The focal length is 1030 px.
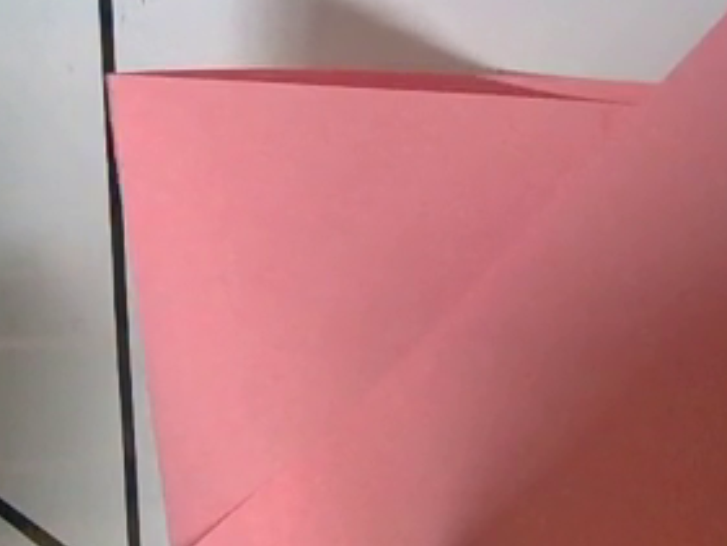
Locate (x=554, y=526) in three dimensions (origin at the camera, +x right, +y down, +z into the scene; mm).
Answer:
(16, 21, 83)

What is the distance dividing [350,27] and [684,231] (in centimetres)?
4.4

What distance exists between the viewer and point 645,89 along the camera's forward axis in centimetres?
7.6

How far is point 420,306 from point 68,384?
0.09 m

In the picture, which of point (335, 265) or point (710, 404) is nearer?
point (710, 404)

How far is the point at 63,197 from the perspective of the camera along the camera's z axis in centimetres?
15.7

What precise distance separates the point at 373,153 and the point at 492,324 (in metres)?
0.02

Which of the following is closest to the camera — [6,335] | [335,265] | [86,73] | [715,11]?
[715,11]

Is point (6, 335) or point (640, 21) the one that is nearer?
point (640, 21)

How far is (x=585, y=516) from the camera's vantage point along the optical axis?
81mm

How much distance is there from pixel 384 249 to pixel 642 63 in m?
0.03

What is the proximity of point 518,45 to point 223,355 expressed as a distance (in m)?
0.05

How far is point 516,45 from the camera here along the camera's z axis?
0.09m

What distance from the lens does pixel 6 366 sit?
0.602 feet

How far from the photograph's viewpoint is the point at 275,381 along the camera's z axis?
109 mm

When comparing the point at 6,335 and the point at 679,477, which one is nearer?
the point at 679,477

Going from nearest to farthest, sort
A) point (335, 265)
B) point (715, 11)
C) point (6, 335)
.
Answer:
point (715, 11), point (335, 265), point (6, 335)

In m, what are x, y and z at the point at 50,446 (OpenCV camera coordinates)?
(-0.052, 0.029, 0.172)

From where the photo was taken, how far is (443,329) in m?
0.09

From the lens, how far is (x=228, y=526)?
4.65 inches

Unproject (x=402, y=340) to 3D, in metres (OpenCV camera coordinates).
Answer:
(0.004, 0.006, 0.094)

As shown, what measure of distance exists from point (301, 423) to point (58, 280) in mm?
70

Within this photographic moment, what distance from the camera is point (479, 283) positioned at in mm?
86
